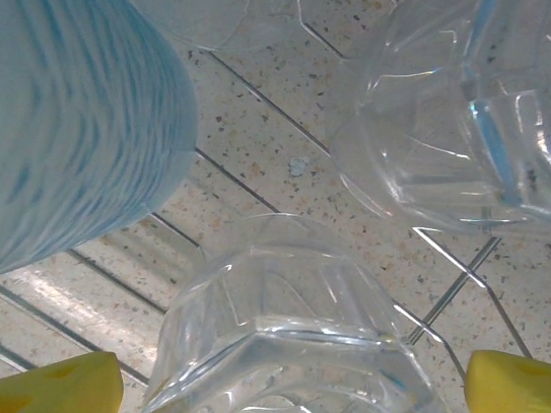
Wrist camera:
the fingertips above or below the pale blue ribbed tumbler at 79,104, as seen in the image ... below
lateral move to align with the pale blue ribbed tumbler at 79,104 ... 0.031 meters left
